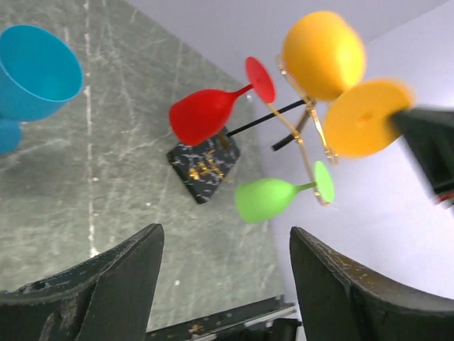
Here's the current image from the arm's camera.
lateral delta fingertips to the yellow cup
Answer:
Right by 8.9 centimeters
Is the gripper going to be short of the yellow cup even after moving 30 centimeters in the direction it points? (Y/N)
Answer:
N
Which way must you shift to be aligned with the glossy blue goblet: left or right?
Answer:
Left
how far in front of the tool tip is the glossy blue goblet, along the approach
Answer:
About 24.8 centimeters
